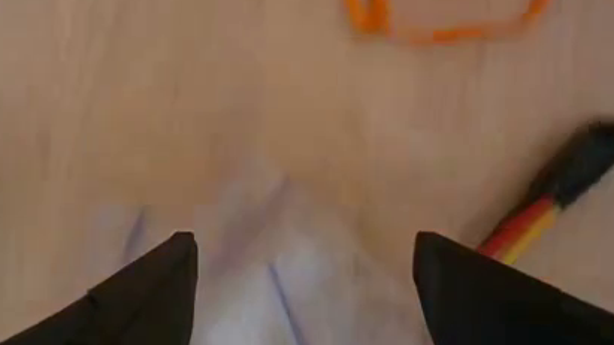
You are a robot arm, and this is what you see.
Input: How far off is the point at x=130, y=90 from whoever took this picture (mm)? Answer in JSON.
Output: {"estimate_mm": 192}
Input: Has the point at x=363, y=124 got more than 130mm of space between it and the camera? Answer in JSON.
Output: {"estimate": true}
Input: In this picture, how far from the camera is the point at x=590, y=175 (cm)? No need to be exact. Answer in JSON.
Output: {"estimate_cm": 19}
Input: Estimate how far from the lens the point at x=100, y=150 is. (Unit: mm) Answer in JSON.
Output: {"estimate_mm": 194}
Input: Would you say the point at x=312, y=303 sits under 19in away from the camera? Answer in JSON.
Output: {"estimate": true}
